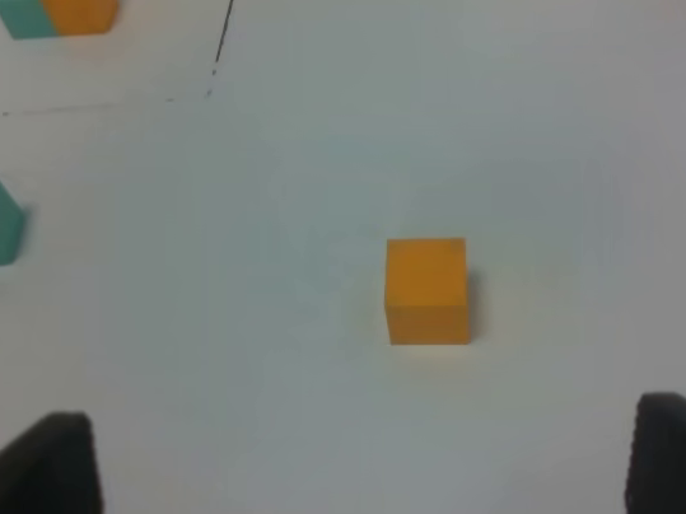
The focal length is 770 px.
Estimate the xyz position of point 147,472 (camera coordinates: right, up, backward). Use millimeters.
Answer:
(-94, -104, -376)

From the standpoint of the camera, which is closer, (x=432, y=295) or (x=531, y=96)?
(x=432, y=295)

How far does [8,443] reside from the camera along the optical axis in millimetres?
103

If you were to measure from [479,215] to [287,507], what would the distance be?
0.20m

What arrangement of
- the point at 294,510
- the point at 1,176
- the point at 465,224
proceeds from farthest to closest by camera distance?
the point at 1,176
the point at 465,224
the point at 294,510

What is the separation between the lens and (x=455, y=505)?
0.35m

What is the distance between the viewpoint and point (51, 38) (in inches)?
23.82

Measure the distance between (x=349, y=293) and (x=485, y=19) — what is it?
0.25m

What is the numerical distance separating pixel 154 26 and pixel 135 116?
103 mm

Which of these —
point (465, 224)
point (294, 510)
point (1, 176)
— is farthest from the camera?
point (1, 176)

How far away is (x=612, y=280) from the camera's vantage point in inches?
16.27

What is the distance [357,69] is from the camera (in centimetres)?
54.3

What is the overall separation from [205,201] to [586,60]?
0.27 m

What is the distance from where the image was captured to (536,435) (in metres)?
0.37

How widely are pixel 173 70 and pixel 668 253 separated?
0.36 metres

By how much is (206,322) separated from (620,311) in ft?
0.71

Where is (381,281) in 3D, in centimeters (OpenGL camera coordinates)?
(2.1, -1.4, -42.9)

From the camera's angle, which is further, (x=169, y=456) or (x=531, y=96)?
(x=531, y=96)

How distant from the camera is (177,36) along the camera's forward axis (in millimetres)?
589

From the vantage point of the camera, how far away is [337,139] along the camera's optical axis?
502 millimetres

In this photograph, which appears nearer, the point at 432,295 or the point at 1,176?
the point at 432,295

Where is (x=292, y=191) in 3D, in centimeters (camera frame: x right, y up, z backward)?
(-3.2, 4.1, -47.8)

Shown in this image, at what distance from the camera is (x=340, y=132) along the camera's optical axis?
19.89 inches
